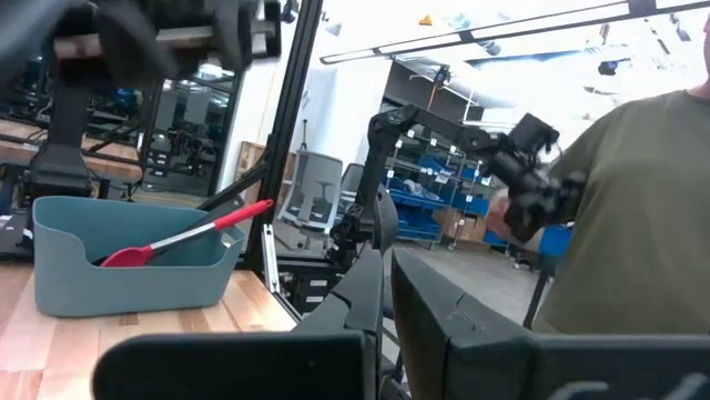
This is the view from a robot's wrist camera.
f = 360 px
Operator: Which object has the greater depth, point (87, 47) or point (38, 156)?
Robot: point (38, 156)
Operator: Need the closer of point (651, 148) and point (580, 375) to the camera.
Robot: point (580, 375)
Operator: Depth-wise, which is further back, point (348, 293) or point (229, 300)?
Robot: point (229, 300)
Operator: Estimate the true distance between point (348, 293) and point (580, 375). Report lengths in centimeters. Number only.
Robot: 4.5
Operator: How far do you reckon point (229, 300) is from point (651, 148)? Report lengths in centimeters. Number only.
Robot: 68.6
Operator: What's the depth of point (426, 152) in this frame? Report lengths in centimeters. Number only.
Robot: 473.0
